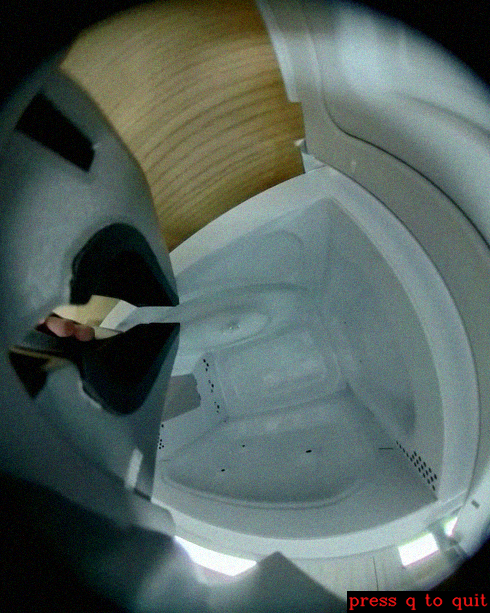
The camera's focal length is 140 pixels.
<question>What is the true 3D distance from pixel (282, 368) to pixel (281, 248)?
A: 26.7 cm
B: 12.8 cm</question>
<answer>A: 26.7 cm</answer>
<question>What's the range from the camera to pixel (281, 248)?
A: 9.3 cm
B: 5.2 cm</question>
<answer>A: 9.3 cm</answer>
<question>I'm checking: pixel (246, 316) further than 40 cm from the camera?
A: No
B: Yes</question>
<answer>A: No</answer>
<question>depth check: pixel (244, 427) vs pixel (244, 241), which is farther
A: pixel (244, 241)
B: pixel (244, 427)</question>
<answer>B: pixel (244, 427)</answer>
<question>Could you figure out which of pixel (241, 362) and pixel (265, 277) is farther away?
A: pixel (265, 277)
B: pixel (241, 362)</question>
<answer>B: pixel (241, 362)</answer>
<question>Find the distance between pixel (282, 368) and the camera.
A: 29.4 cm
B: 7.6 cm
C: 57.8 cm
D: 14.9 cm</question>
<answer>A: 29.4 cm</answer>
